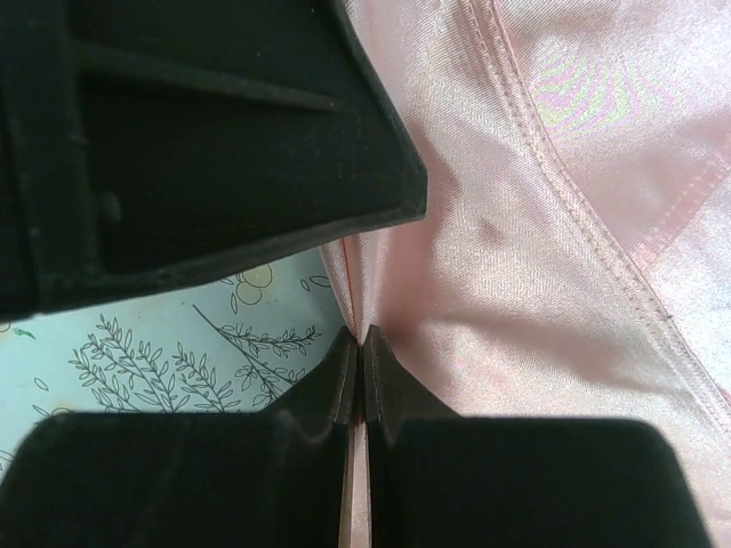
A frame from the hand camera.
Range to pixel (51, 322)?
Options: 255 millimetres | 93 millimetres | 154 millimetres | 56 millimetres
154 millimetres
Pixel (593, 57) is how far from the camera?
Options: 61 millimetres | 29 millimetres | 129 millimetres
129 millimetres
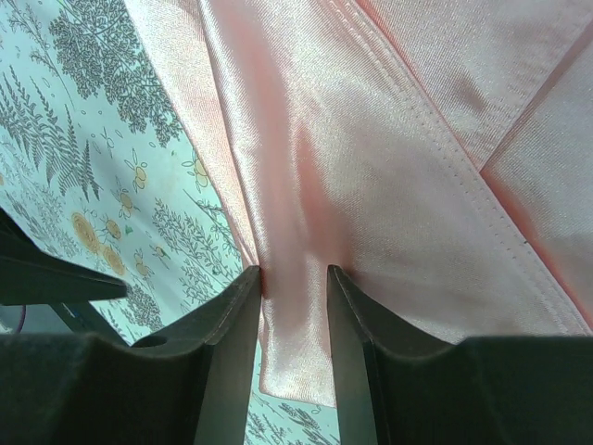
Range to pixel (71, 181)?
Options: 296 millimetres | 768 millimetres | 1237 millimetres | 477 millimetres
296 millimetres
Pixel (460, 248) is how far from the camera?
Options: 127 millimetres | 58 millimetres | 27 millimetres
127 millimetres
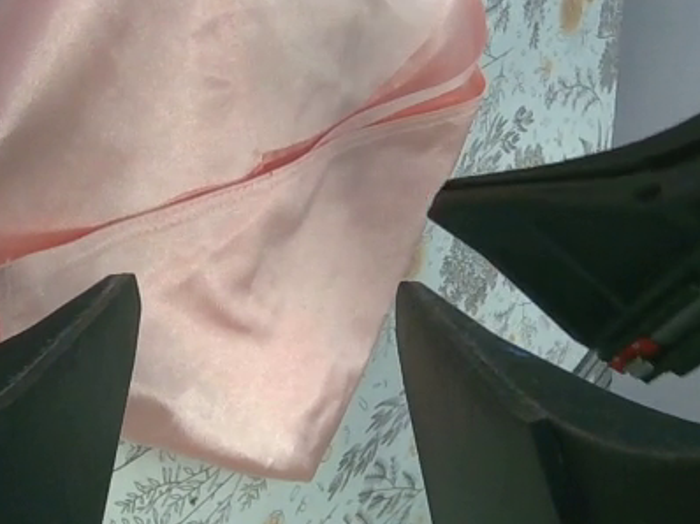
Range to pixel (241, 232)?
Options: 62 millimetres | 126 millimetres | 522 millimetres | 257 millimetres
257 millimetres
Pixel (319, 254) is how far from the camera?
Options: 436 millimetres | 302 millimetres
302 millimetres
